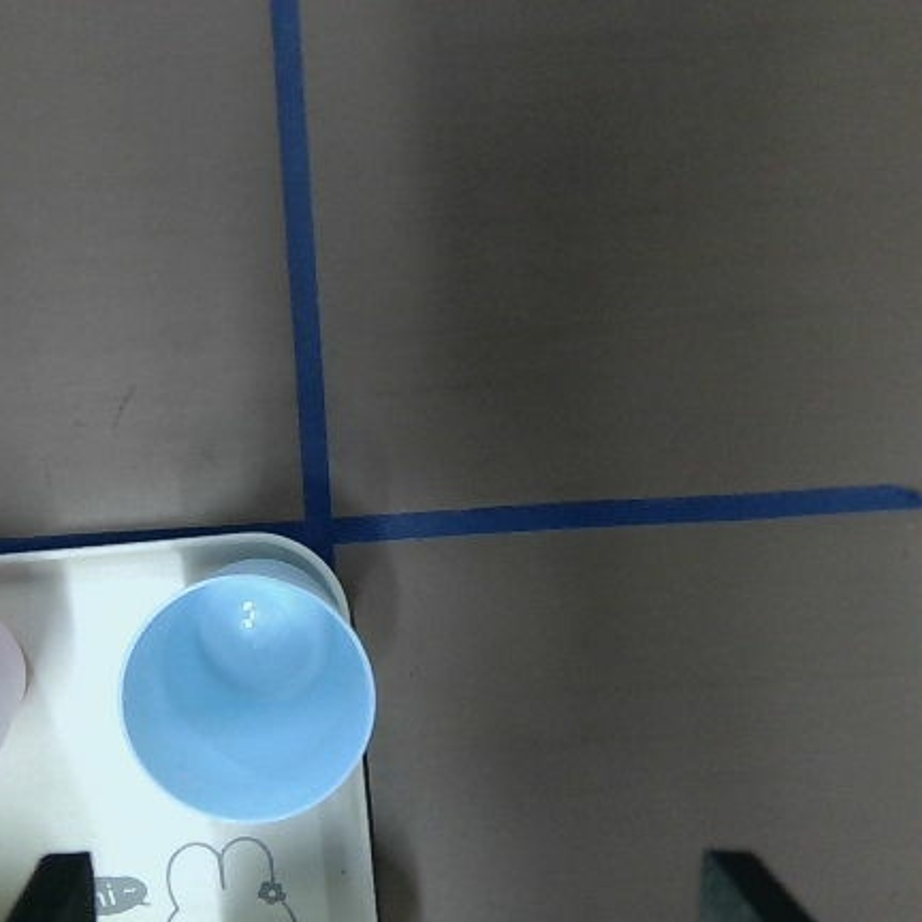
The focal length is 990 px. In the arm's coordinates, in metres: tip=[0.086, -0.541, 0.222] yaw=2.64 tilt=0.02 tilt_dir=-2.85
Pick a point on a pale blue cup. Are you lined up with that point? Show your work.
Pale blue cup: at (246, 681)
Spot straight below the gripper: (364, 650)
Error right in the image ~ -0.043 m
Error up in the image ~ -0.026 m
Image right, in the arm's axes = (cos(yaw), sin(yaw)) = (cos(2.64), sin(2.64)) = (-0.877, 0.481)
Image up, in the arm's axes = (-sin(yaw), cos(yaw)) = (-0.481, -0.877)
Move = error right * image right + error up * image up = -0.043 * (-0.877, 0.481) + (-0.026) * (-0.481, -0.877) = (0.050, 0.002) m
Target = tip + move = (0.086, -0.541) + (0.050, 0.002) = (0.136, -0.539) m
Distance to move = sqrt(0.050**2 + 0.002**2) = 0.050 m
Lined up (within 0.02 m)? 0.050 >= 0.02, so no
